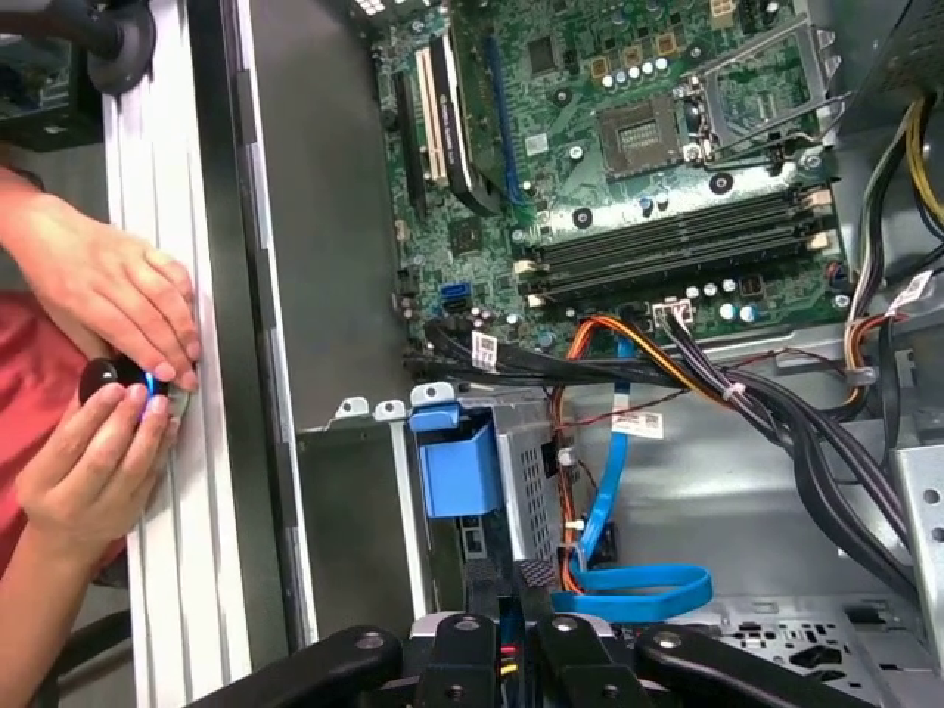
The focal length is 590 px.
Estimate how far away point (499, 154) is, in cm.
33.5
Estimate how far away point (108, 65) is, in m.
0.51
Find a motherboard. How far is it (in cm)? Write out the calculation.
Location: (595, 155)
Edges: (391, 187), (822, 148)
Span in pixels = sqrt((822 - 391)^2 + (187 - 148)^2) = 433 px
Actual span: about 24.9 cm
Depth = focal length * actual span / span in pixels = 590 * 24.9 / 433 = 33.9 cm
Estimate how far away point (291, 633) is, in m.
0.22
